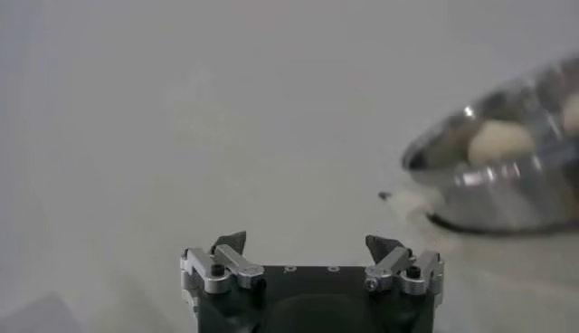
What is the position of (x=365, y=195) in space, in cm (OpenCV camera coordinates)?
(16.5, 5.1, 64.7)

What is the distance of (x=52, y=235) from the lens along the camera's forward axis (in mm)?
643

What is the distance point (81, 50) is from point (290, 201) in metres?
0.535

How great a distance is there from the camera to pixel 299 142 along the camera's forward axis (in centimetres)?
63.6

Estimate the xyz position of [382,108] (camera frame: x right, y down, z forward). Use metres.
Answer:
(0.196, -0.134, 0.630)

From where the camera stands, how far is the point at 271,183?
0.643 meters

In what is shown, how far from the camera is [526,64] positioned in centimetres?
61.9

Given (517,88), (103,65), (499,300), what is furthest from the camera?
(103,65)

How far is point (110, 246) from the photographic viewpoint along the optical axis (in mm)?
648

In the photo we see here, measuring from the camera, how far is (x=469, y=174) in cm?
25.7

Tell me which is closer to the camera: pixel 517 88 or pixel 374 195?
pixel 517 88

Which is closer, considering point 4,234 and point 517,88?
point 517,88

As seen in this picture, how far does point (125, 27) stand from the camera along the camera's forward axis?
0.608 m

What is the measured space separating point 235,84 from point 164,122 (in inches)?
6.75

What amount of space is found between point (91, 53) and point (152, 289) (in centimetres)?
51.6

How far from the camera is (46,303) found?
1.782 ft

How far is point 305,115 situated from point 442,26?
33.8 centimetres

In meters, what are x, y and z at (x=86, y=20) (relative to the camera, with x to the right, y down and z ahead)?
(-0.416, -0.309, 0.605)

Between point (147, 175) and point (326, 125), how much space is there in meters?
0.397

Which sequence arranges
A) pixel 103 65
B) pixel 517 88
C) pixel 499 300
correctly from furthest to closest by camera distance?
pixel 103 65 > pixel 517 88 > pixel 499 300

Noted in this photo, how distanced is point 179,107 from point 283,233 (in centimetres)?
35.0

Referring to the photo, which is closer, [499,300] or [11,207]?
[499,300]

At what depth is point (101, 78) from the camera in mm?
618
